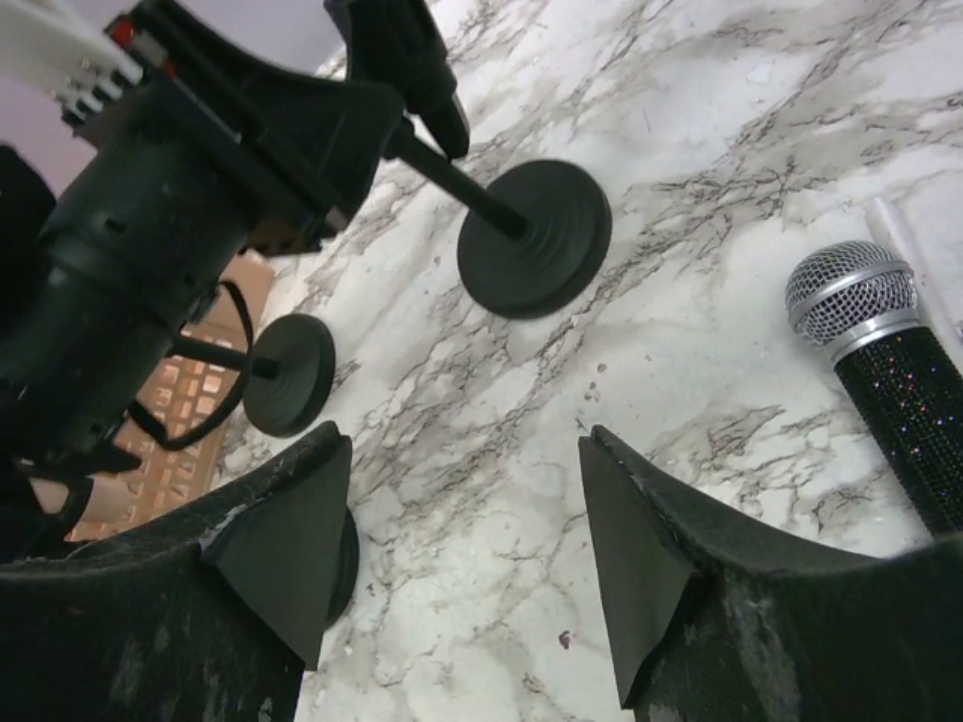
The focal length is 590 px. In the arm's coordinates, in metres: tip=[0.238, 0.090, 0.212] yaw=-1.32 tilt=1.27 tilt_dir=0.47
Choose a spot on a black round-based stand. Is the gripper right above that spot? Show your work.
Black round-based stand: pixel (282, 402)
Spot straight below the gripper: (701, 503)
Gap right in the picture ≈ -0.327 m
Gap up in the picture ≈ 0.103 m
Picture right, in the arm's axes = (cos(yaw), sin(yaw)) = (cos(-1.32), sin(-1.32)) = (0.248, -0.969)
Picture up, in the arm's axes = (-sin(yaw), cos(yaw)) = (0.969, 0.248)
Move = gap right × picture right + gap up × picture up = -0.327 × (0.248, -0.969) + 0.103 × (0.969, 0.248) = (0.019, 0.342) m
New position = tip + move = (0.238, 0.090) + (0.019, 0.342) = (0.257, 0.432) m
Distance to move = √(0.019² + 0.342²) = 0.343 m
Lined up (within 0.02 m)? 0.343 ≥ 0.02, so no
